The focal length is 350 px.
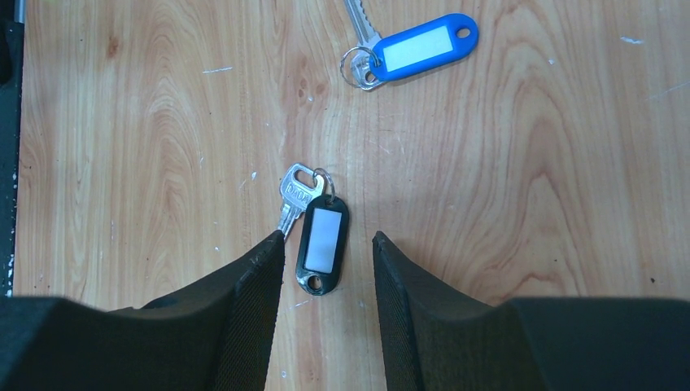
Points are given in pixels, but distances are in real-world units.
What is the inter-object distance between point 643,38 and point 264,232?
0.181 meters

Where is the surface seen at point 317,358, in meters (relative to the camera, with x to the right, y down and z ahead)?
(-0.012, 0.080, 0.169)

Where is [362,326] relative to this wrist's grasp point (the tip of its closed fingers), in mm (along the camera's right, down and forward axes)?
(15, 42, 12)

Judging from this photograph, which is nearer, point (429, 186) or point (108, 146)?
point (429, 186)

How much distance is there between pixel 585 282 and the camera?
129 mm

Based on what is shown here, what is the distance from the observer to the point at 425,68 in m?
0.156

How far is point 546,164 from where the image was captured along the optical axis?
5.41 inches

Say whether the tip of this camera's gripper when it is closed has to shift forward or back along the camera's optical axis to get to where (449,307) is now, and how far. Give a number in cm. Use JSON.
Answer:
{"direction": "back", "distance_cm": 7.9}

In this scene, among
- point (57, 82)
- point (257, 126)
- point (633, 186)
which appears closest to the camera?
point (633, 186)

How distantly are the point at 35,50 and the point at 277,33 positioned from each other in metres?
0.243

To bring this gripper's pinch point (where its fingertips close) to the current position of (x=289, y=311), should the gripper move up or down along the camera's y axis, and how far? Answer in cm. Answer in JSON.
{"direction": "down", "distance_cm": 4.0}

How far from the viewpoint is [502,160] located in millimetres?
144

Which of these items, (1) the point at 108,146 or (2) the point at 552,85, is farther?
(1) the point at 108,146

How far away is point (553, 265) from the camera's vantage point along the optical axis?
13.4 centimetres

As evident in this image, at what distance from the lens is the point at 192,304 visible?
72mm

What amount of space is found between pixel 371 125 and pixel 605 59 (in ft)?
0.313

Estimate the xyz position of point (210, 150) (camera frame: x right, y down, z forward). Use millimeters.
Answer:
(-78, -25, 206)

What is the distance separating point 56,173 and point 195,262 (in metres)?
0.157

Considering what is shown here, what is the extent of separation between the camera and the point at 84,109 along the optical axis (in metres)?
0.258

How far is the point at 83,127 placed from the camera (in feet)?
0.842

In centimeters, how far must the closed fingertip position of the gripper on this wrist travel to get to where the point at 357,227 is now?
2.2

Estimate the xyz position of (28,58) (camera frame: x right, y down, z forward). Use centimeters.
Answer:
(-26.6, -11.4, 29.4)

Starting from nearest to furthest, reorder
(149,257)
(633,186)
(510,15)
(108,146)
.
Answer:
(633,186), (510,15), (149,257), (108,146)

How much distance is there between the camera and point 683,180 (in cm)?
12.1

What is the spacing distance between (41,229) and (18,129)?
0.310ft

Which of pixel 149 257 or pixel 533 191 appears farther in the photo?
pixel 149 257

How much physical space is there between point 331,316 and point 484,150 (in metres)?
0.103
